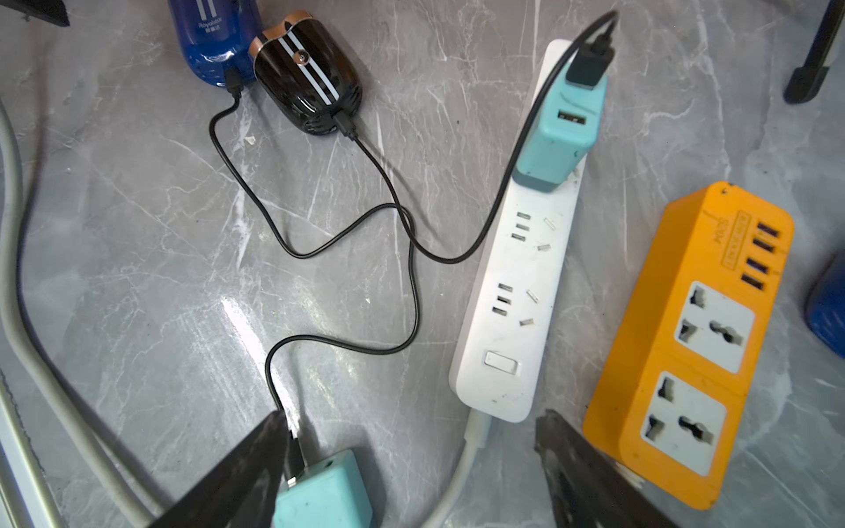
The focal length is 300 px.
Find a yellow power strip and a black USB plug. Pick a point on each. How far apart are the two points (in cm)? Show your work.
Yellow power strip: at (664, 413), depth ≈ 14.5 cm
Black USB plug: at (594, 57), depth ≈ 12.1 cm
Offset across the image ≈ 15.5 cm
Depth offset = 14.5 - 12.1 = 2.4 cm
Straight-line distance = √(offset across the image² + depth offset²) = √(15.5² + 2.4²) = 15.7 cm
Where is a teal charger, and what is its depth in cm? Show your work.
Pixel: (561, 140)
Edges: (536, 117), (594, 143)
Span in the image = √((594 - 536)² + (143 - 117)²) = 64 px
True span ≈ 2.7 cm
Distance = focal length × true span / span in the image = 300 × 2.7 / 64 = 12.7 cm
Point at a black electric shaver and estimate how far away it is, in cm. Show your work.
Pixel: (306, 74)
Edges: (272, 27), (336, 113)
Span in the image = √((336 - 272)² + (113 - 27)²) = 107 px
True span ≈ 6.7 cm
Distance = focal length × true span / span in the image = 300 × 6.7 / 107 = 18.8 cm
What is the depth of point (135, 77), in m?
0.22
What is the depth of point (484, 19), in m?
0.23
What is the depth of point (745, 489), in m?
0.17
